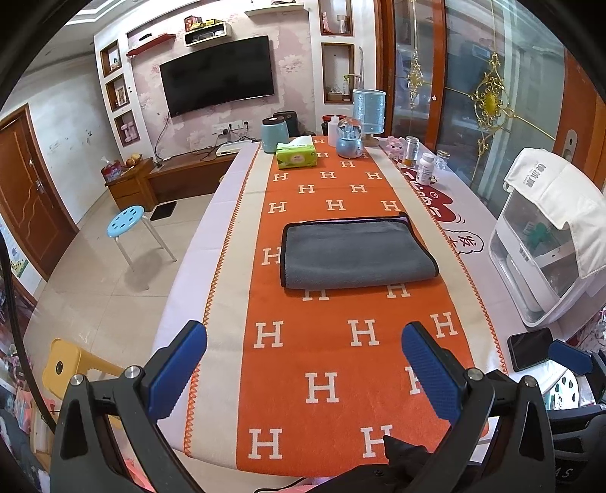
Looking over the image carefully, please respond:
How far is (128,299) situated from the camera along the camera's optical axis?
4.449 feet

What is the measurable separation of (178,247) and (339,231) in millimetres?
1575

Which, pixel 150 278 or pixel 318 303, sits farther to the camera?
pixel 150 278

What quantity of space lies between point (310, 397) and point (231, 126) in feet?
7.99

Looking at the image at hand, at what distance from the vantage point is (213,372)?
31.4 centimetres

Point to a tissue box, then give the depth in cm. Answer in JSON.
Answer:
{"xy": [296, 156], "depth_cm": 73.3}

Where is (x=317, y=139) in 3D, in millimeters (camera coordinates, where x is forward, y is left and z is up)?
(977, -73, 539)

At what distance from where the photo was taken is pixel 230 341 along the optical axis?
1.159 feet

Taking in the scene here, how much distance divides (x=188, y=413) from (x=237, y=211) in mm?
497

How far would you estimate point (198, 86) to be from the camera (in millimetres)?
1640

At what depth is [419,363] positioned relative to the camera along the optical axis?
90 mm

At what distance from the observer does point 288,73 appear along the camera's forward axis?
168.7 centimetres

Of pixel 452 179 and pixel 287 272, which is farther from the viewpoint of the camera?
pixel 452 179

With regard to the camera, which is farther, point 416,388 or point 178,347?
point 416,388

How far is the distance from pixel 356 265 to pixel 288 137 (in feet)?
2.21

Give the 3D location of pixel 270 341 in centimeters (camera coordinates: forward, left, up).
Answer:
(35.1, 5.0, -13.3)

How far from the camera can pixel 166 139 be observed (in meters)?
2.04

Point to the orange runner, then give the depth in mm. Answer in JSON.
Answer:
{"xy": [337, 341], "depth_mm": 344}

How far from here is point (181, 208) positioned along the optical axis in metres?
2.05

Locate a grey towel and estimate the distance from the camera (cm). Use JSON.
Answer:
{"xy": [356, 256], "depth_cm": 45.0}

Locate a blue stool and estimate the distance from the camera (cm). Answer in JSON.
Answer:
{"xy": [127, 226], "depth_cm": 113.7}
